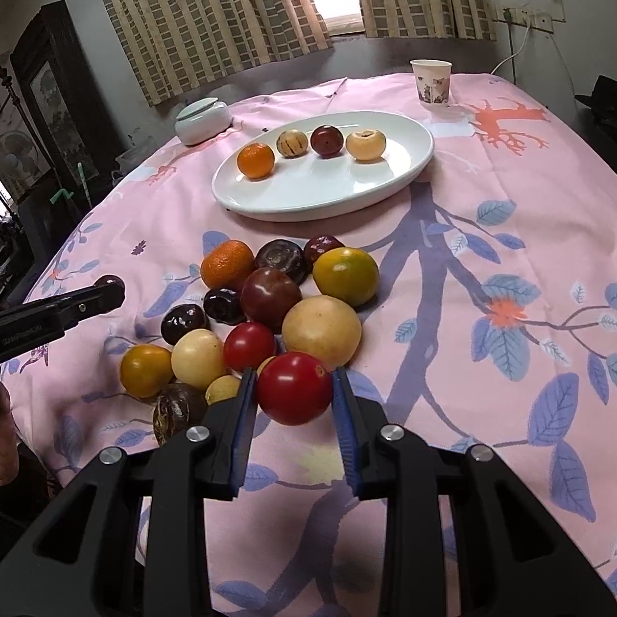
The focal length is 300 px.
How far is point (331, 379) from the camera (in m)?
0.114
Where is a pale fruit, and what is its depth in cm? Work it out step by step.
Pixel: (323, 328)
Opposite edges: (287, 313), (358, 345)
Apparent size = sqrt((358 - 287)^2 + (345 - 313)^2) = 78 px
Physical size: about 4.4 cm
Depth = focal length * physical size / apparent size = 300 * 4.4 / 78 = 16.9 cm
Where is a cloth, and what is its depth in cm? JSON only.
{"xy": [530, 323], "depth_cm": 14.3}
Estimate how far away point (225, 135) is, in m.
0.571
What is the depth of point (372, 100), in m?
0.481
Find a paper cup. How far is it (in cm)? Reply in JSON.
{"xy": [432, 74], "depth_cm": 34.8}
